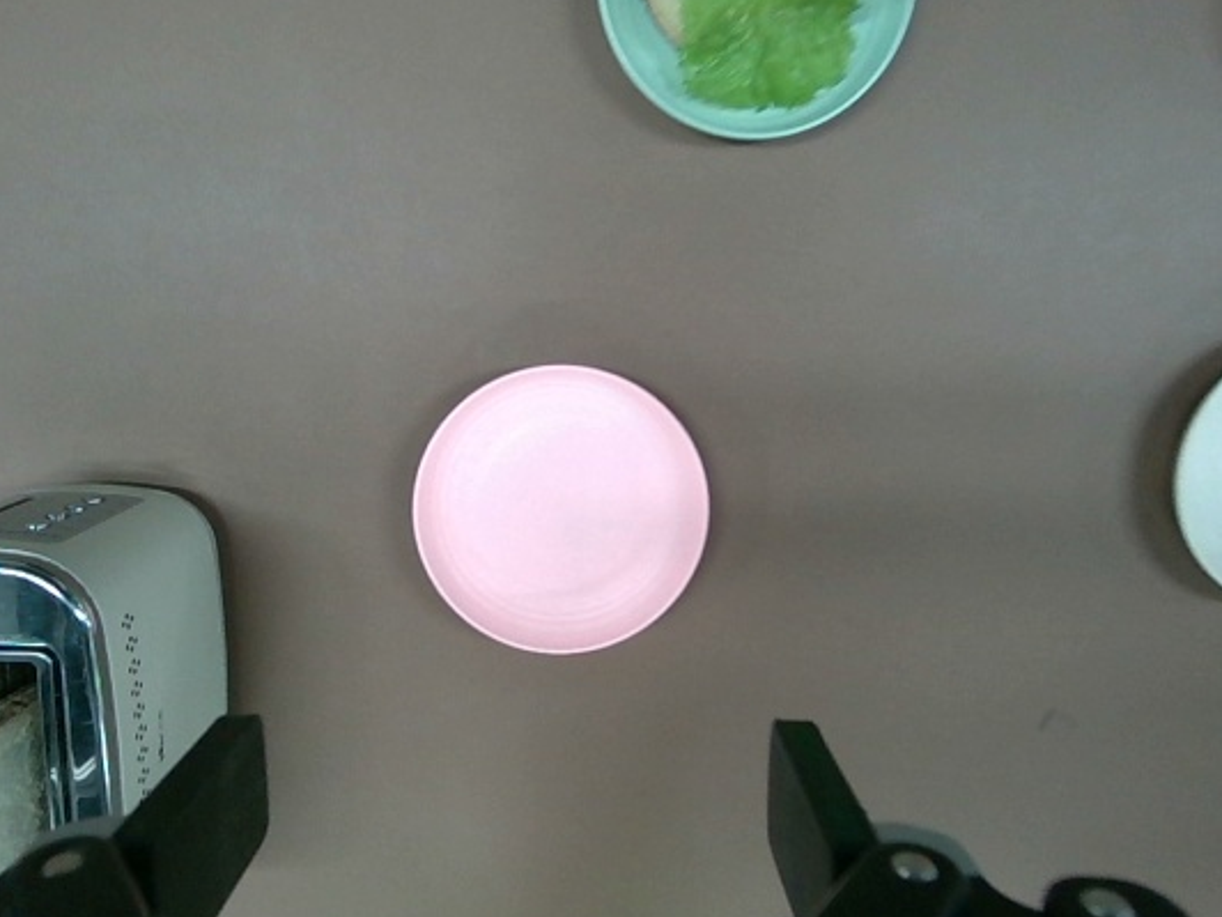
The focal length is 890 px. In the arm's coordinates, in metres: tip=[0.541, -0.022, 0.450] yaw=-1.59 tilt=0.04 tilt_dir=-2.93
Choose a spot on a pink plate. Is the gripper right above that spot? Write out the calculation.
Pink plate: pixel (561, 486)
Going straight down, the gripper lands at: (551, 448)
Error right in the picture ≈ 0.006 m
Error up in the picture ≈ -0.027 m
Picture right, in the arm's axes = (cos(yaw), sin(yaw)) = (cos(-1.59), sin(-1.59)) = (-0.019, -1.000)
Picture up, in the arm's axes = (-sin(yaw), cos(yaw)) = (1.000, -0.019)
Move = error right × picture right + error up × picture up = 0.006 × (-0.019, -1.000) + (-0.027) × (1.000, -0.019) = (-0.027, -0.005) m
Goal = tip + move = (0.541, -0.022) + (-0.027, -0.005) = (0.514, -0.027) m
Length of the move = √((-0.027)² + (-0.005)²) = 0.027 m
Lined up (within 0.02 m)? 0.027 ≥ 0.02, so no
